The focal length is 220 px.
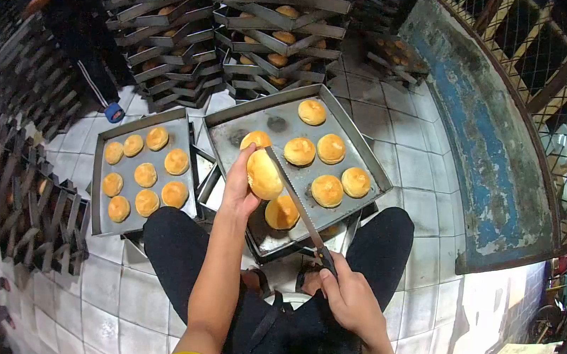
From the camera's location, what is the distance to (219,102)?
3.913ft

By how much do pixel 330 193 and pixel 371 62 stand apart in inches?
56.68

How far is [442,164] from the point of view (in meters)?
1.272

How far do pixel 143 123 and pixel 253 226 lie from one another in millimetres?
607

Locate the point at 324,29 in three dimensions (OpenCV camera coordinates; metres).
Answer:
(0.164, -0.567, 0.698)

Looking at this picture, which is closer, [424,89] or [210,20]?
[210,20]

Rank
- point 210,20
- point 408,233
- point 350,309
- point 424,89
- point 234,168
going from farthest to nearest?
point 424,89 → point 210,20 → point 408,233 → point 234,168 → point 350,309

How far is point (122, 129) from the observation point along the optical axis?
695mm

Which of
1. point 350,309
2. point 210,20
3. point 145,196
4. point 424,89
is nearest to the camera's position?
point 350,309

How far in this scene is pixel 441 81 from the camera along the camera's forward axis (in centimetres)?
130.6

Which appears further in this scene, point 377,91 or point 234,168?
point 377,91

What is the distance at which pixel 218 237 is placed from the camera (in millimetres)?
375

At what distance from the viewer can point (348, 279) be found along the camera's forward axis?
29.1cm

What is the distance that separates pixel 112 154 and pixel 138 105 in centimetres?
65.3

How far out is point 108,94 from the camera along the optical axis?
1.097 metres

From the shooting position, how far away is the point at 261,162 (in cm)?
38.0

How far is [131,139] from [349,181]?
80.2cm

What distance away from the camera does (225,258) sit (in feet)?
1.190

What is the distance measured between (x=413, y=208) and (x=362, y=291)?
1076mm

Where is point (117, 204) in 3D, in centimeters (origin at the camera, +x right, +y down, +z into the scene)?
(-58.2, 9.4, 61.1)

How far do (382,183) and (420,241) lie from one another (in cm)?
71.4

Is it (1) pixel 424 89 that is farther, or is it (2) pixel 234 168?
(1) pixel 424 89

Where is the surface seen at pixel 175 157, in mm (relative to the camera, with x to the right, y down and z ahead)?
(-376, -72, 706)
